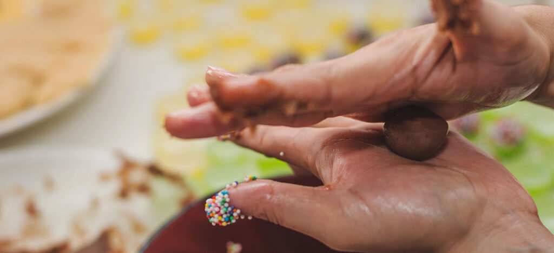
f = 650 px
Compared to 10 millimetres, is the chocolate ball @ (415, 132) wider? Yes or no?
Yes.
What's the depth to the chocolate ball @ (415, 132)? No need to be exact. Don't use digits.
Two hundred fifty-two millimetres.
